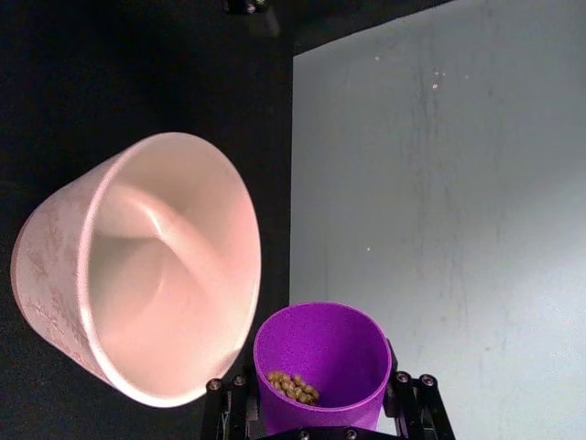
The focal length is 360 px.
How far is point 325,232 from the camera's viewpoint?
0.77 meters

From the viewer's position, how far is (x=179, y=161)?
0.20 m

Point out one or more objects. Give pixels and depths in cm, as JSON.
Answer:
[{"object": "cup", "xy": [321, 353], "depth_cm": 16.6}, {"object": "bowl", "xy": [156, 266], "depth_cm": 24.4}]

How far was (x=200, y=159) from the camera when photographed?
0.20 m

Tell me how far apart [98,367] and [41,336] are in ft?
0.26

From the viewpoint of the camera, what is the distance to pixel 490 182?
65.3cm

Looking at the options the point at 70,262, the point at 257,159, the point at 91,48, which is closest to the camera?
the point at 70,262

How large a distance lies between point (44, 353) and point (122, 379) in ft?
0.27

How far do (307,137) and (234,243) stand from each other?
609mm

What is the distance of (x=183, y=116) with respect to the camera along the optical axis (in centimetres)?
30.0

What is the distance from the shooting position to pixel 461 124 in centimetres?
68.6

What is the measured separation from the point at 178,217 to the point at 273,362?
0.12 meters

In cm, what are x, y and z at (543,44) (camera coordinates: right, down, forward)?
(45.6, -32.0, 64.8)

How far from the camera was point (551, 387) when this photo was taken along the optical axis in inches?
22.83

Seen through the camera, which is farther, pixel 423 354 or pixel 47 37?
pixel 423 354

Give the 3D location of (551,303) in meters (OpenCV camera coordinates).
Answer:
(0.431, 0.138, 0.594)

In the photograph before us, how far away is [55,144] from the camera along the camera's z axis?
201 mm

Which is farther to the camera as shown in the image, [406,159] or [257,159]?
[406,159]
